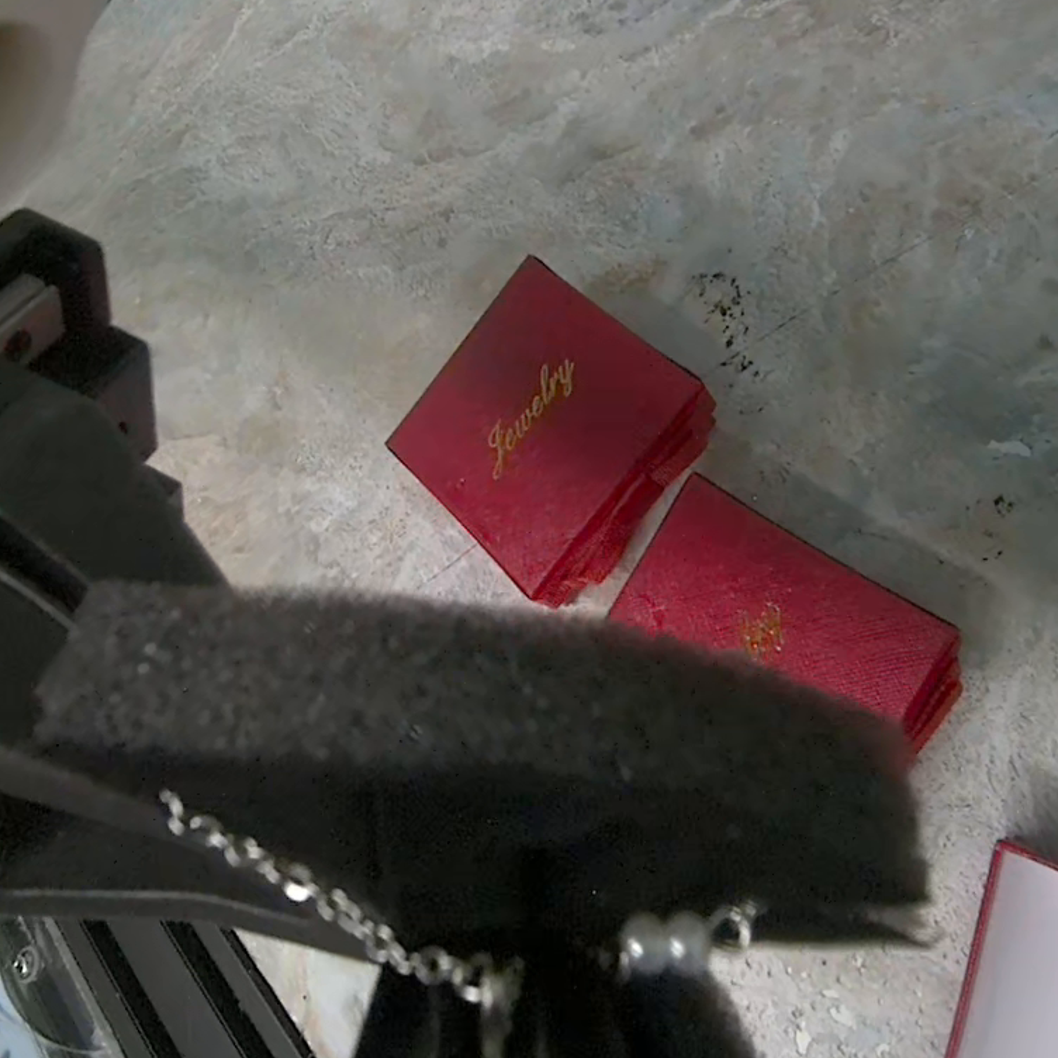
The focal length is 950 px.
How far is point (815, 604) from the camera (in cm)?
26.4
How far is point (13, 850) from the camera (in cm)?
12.2
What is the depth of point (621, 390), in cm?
31.2
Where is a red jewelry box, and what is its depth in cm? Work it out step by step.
Position in the image: (560, 419)
Edges: (475, 538), (630, 331)
Span in the image = √((630 - 475)² + (538 - 331)²) = 259 px
True span ≈ 8.3 cm
Depth = focal length × true span / span in the image = 950 × 8.3 / 259 = 30.4 cm
